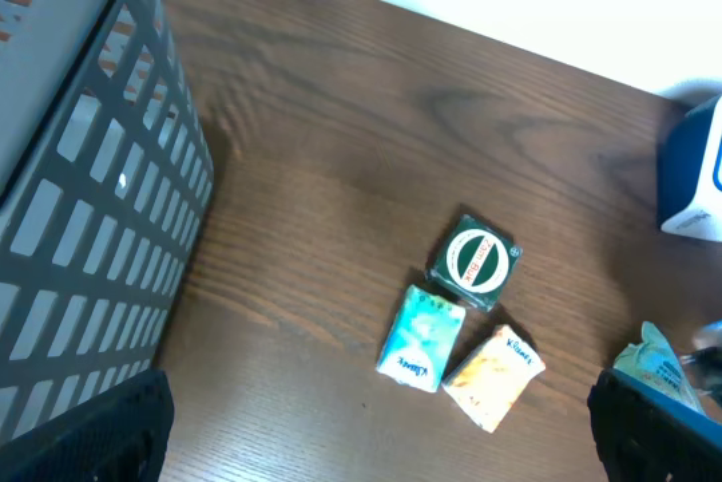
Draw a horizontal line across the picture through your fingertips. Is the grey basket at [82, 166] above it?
Yes.
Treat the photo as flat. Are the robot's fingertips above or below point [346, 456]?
In the photo, the robot's fingertips are above point [346, 456].
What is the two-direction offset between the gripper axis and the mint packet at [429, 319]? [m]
The alignment correction needed for the mint packet at [429, 319] in the gripper's frame is 0.043 metres to the right and 0.143 metres down.
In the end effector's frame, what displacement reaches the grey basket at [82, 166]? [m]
To get to the grey basket at [82, 166]: 0.111 metres to the left, 0.026 metres up and 0.087 metres forward.
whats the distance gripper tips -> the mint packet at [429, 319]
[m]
The fingertips are 0.268 metres from the mint packet at [429, 319].
